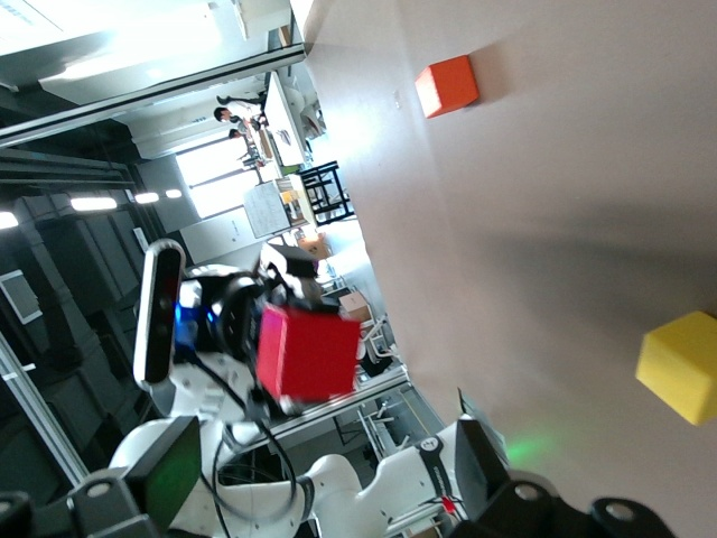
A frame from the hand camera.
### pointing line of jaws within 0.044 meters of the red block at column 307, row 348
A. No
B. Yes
B

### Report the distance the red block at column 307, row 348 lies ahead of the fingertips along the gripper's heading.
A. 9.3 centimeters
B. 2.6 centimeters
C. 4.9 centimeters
A

